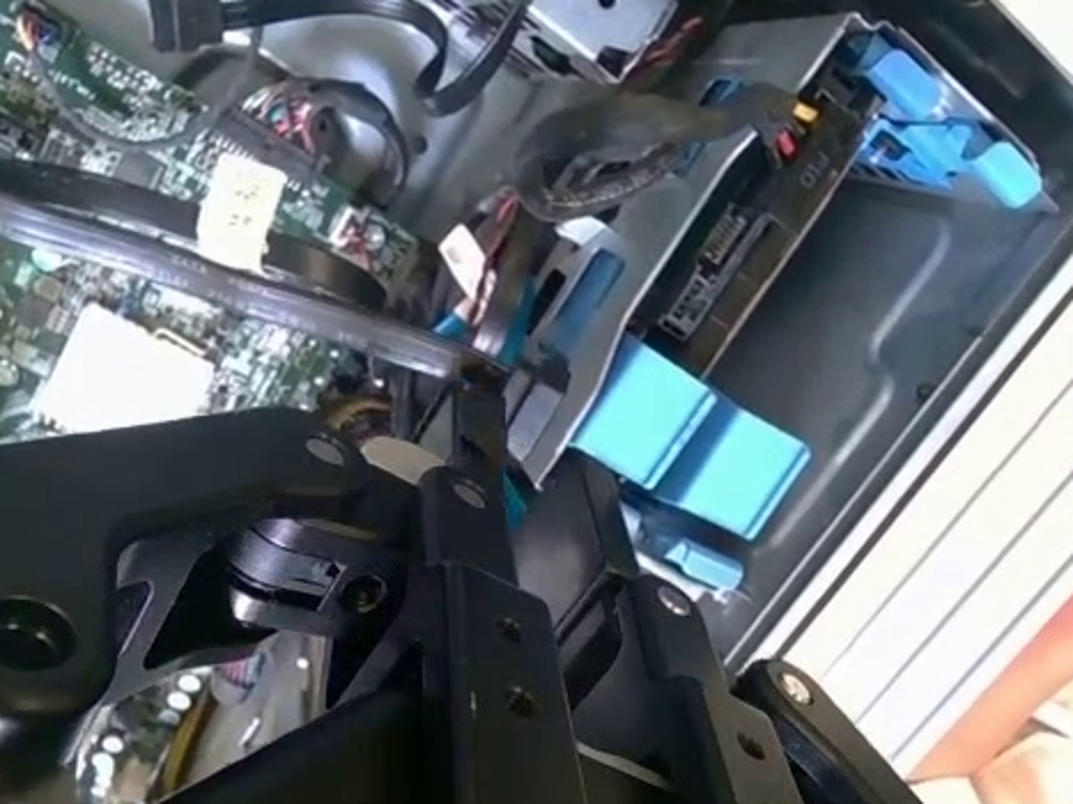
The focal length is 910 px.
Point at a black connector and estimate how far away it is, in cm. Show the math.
Position in the image: (189, 24)
Edges: (150, 20), (220, 12)
Span in pixels = √((220 - 150)² + (20 - 12)²) = 70 px
Actual span ≈ 1.8 cm
Distance from the camera = focal length × actual span / span in pixels = 910 × 1.8 / 70 = 23.4 cm
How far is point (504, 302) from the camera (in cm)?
21.1
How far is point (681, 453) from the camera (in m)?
0.212
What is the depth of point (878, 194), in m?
0.254
